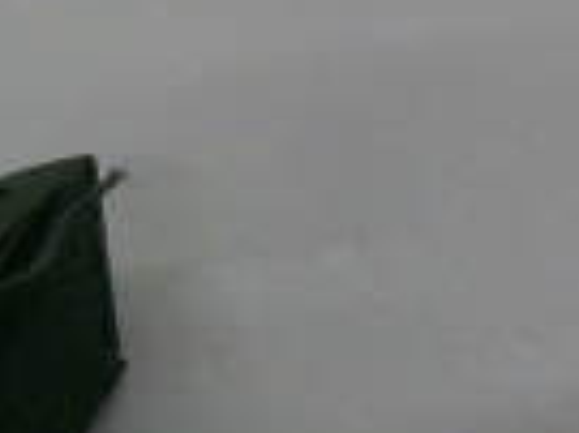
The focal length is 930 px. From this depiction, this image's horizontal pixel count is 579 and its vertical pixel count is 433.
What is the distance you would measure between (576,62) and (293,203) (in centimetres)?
4.0

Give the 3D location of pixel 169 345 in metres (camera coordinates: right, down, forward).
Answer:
(-0.013, 0.014, 0.108)

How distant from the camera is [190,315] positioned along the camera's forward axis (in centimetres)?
10.9

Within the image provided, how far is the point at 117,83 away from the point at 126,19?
0.010m

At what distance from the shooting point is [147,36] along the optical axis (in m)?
0.126

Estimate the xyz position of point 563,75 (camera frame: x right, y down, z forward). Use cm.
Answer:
(3.5, -1.8, 11.4)

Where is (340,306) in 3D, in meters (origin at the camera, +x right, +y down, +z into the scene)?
(0.006, 0.010, 0.107)

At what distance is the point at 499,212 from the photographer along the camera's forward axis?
108 mm

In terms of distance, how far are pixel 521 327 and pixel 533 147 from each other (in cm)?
2.3

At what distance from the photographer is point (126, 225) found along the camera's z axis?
0.380 ft

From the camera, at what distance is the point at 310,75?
0.120 meters

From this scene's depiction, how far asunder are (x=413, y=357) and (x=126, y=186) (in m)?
0.042

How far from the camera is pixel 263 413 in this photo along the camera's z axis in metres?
0.103

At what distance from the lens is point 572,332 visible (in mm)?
101

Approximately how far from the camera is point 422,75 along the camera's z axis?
0.117 metres

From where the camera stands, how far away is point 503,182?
110mm

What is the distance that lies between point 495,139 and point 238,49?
1.41 inches
